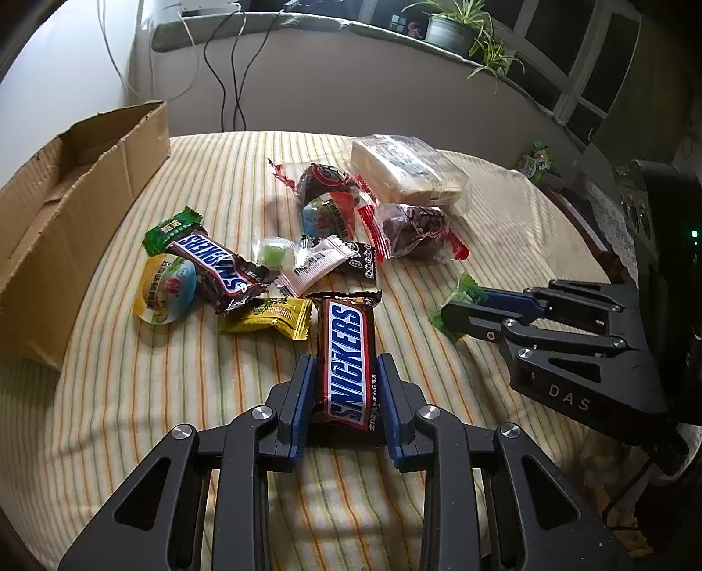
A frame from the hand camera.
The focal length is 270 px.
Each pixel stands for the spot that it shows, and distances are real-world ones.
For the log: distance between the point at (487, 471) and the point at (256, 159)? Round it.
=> About 29cm
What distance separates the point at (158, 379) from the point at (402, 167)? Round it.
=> About 24cm
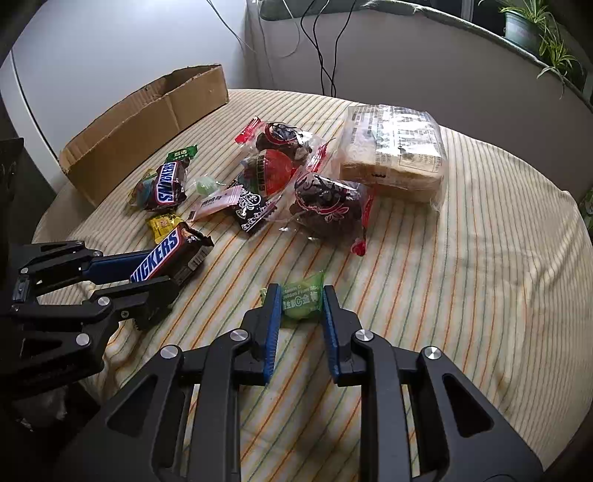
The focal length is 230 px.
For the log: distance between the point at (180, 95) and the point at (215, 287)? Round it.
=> About 24cm
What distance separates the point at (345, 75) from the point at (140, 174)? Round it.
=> About 54cm
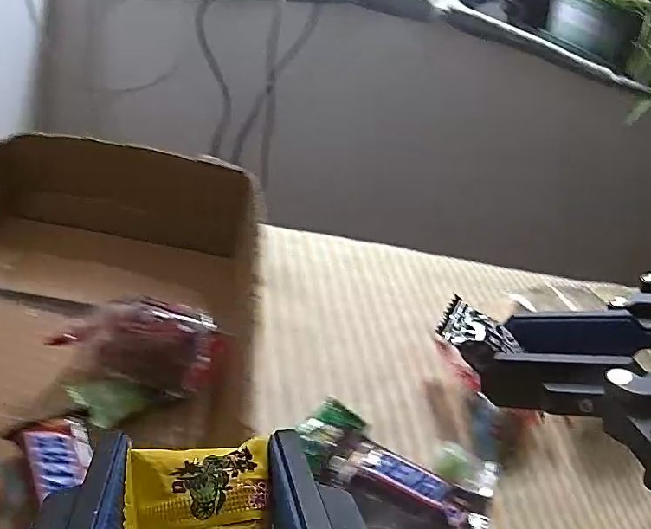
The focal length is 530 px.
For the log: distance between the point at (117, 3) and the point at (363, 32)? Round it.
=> About 30cm
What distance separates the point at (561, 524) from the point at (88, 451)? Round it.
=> About 24cm
